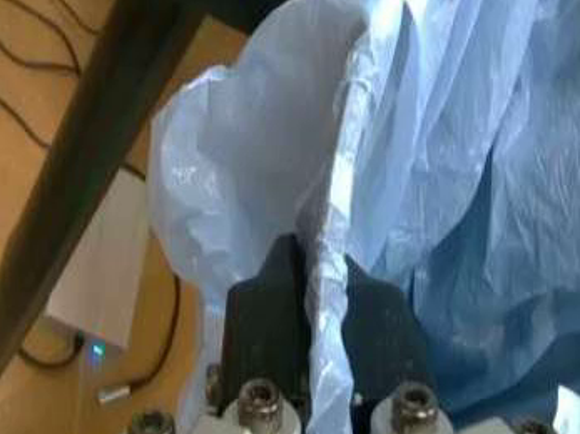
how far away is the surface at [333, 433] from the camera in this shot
91 millimetres.
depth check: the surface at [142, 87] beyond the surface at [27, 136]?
No.
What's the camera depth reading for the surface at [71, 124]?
363 millimetres.
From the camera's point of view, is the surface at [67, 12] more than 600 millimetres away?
Yes.
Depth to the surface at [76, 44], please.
1089 millimetres.
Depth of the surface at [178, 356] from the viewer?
969 millimetres.
